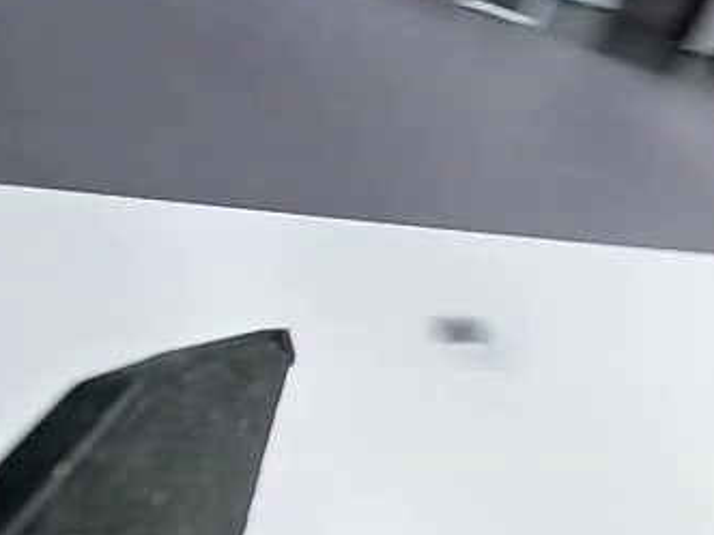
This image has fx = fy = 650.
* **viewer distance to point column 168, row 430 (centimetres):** 7.3
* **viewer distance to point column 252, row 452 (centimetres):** 9.1
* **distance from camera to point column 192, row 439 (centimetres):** 7.6
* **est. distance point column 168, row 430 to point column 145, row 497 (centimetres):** 0.7
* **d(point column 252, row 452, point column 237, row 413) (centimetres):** 0.8
